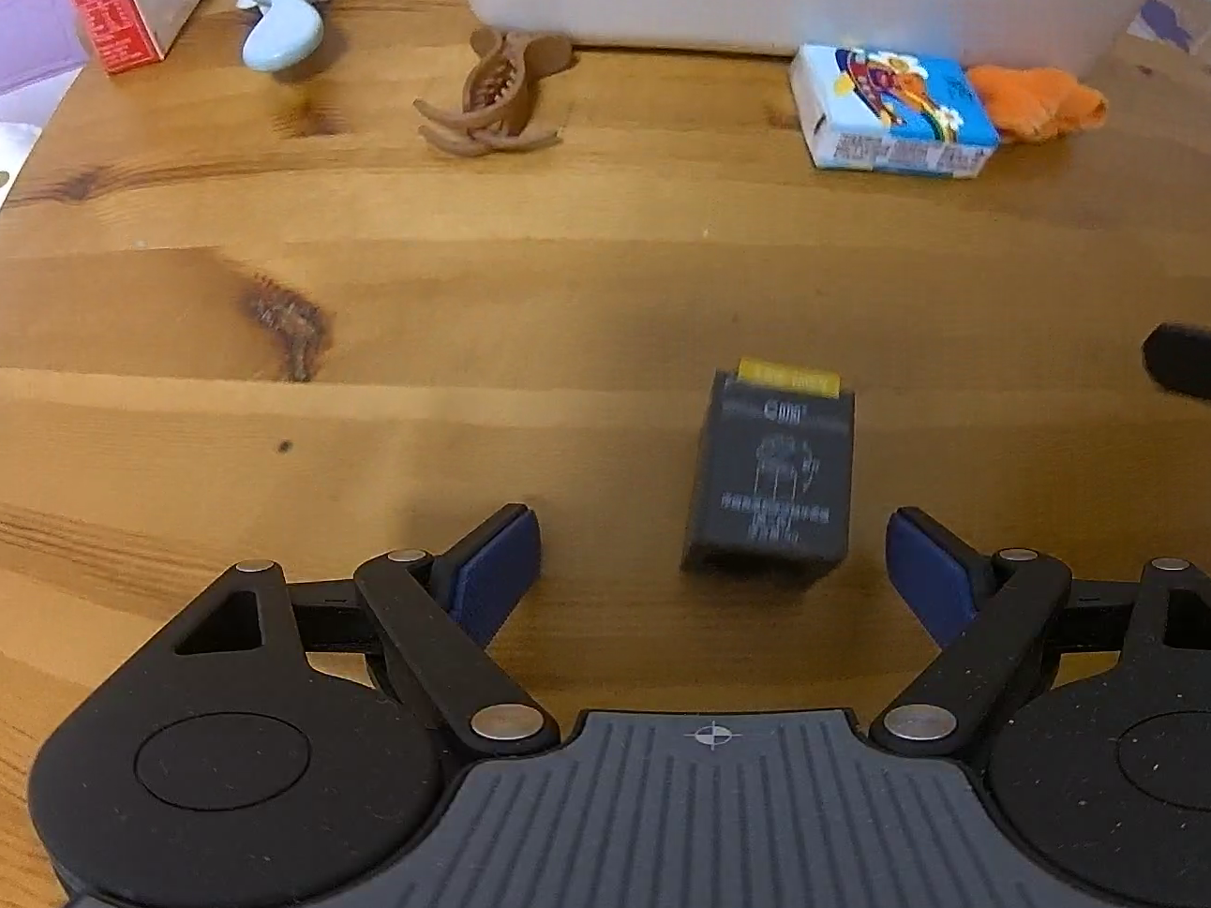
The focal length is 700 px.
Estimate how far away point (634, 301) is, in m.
0.20
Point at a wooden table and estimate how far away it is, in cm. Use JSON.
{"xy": [248, 226], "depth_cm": 19.5}
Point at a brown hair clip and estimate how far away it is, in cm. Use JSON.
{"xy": [492, 99], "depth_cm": 21.8}
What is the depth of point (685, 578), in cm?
16.3
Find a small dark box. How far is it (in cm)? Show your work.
Position in the image: (768, 479)
Opposite edges: (764, 570), (781, 368)
Apparent size = √((781 - 764)² + (570 - 368)²) = 203 px
Actual size ≈ 4.5 cm
Distance from the camera = focal length × actual size / apparent size = 700 × 4.5 / 203 = 15.5 cm
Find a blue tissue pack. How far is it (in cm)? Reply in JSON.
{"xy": [889, 109], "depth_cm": 22.0}
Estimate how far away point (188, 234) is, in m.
0.19
